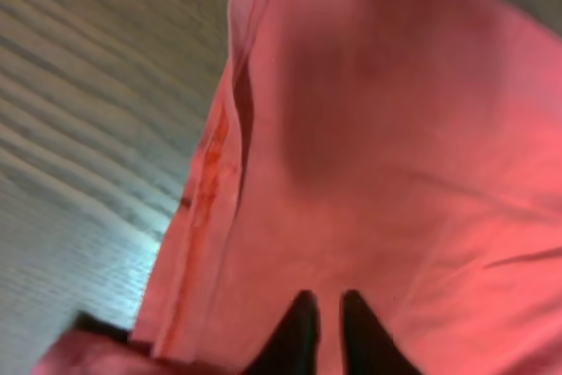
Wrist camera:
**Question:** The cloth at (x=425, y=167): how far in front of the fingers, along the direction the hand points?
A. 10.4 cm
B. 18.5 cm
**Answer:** A. 10.4 cm

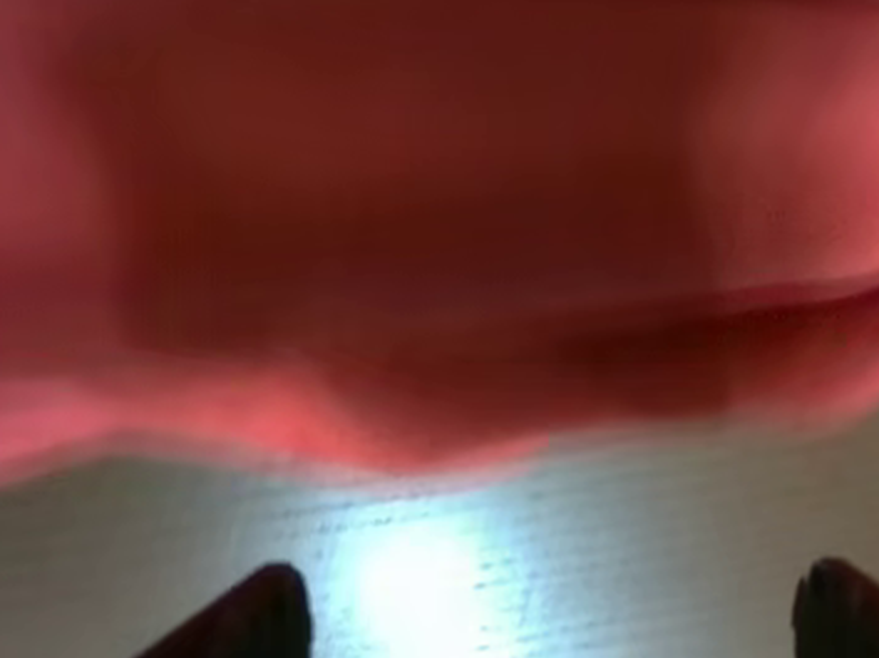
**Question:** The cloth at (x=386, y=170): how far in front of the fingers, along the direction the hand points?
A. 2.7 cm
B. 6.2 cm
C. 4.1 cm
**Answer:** B. 6.2 cm

